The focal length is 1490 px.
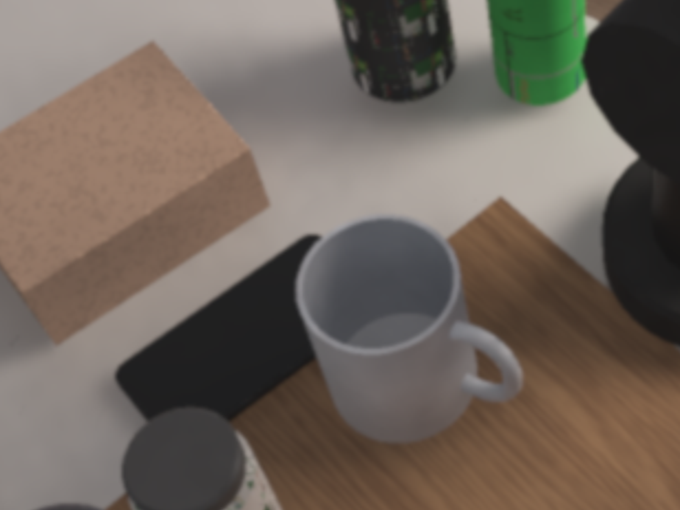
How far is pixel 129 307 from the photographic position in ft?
3.01

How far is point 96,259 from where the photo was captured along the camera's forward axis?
878 millimetres

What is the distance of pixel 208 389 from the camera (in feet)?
2.84

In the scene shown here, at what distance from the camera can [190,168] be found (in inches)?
35.02

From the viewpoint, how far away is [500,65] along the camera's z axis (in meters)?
0.93

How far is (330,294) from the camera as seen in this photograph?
32.52 inches

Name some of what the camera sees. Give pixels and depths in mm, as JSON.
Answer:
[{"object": "phone", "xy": [228, 345], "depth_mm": 880}, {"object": "box", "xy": [104, 190], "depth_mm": 891}]
